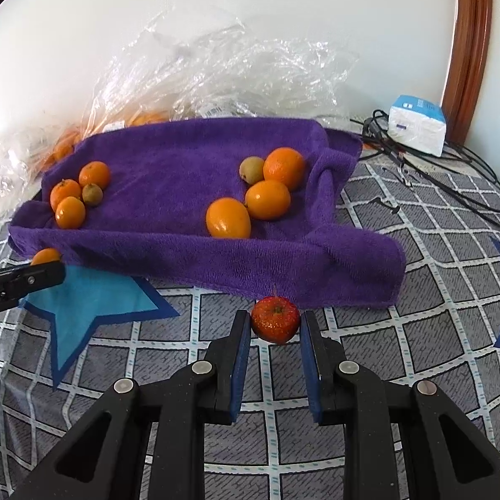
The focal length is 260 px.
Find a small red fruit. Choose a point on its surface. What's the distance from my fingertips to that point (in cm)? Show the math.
Where the fingertips would meet: pixel (277, 324), depth ≈ 12.9 cm
Small red fruit: pixel (275, 319), depth ≈ 11.0 cm
Forward = object depth − fingertip depth = 11.0 − 12.9 = -1.9 cm
Right of the fingertips ≈ -0.1 cm
Down from the fingertips ≈ -0.8 cm
Straight-line distance = √(forward² + right² + down²) = √((-1.9)² + (-0.1)² + (-0.8)²) = 2.1 cm
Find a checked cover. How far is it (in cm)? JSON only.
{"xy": [417, 302], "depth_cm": 15.4}
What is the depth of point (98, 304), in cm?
15.8
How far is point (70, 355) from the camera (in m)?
0.128
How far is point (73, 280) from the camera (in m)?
0.170
